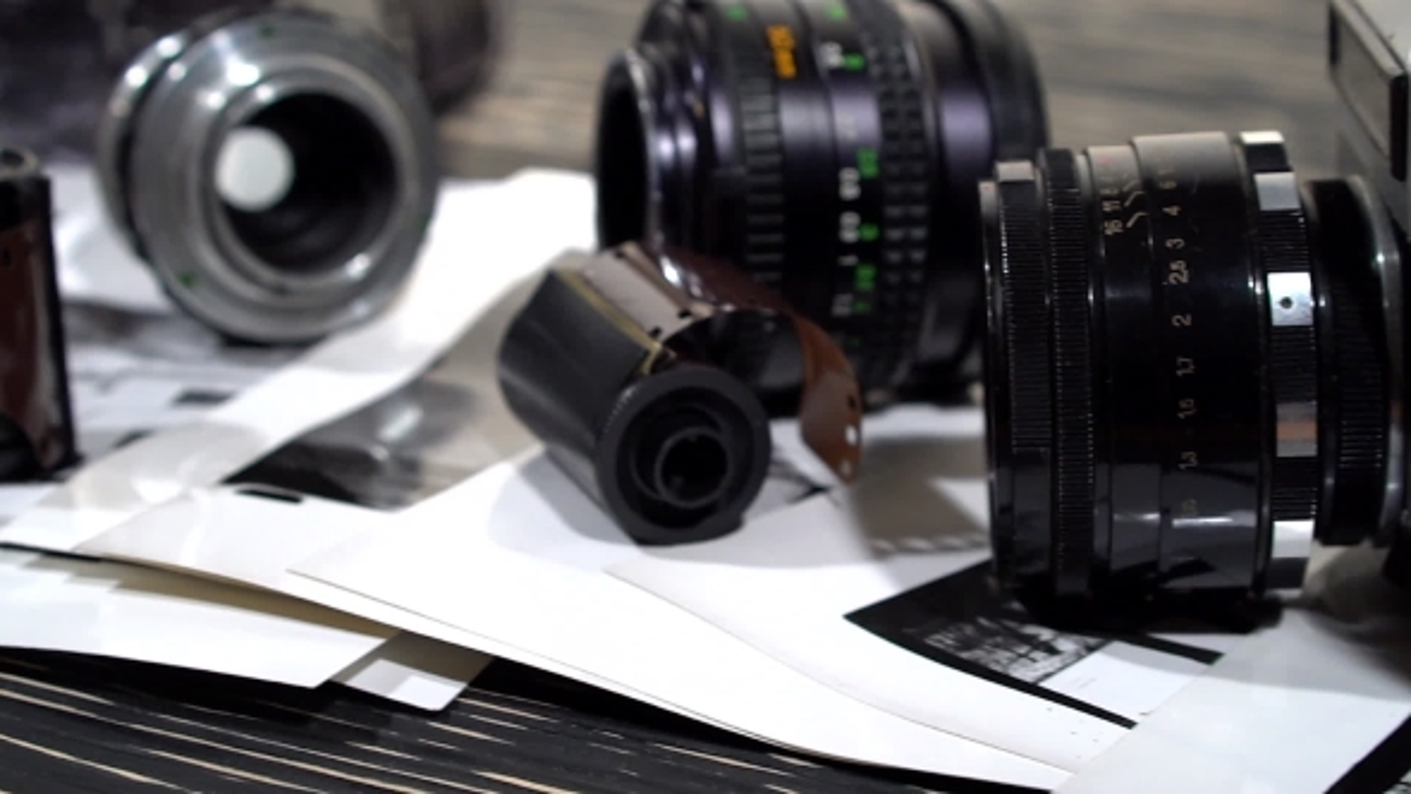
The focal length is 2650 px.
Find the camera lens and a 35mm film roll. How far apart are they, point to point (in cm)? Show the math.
Camera lens: pixel (271, 170), depth: about 47.4 cm
35mm film roll: pixel (663, 388), depth: about 36.6 cm
Difference in the image plane: about 8.2 cm
Depth difference = 47.4 - 36.6 = 10.8 cm
Distance = sqrt(difference in the image plane^2 + depth difference^2) = sqrt(8.2^2 + 10.8^2) = 13.6 cm
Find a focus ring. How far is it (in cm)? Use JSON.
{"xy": [1072, 374], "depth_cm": 33.6}
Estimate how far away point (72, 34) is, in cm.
52.8
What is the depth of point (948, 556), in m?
0.376
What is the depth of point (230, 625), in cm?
34.7
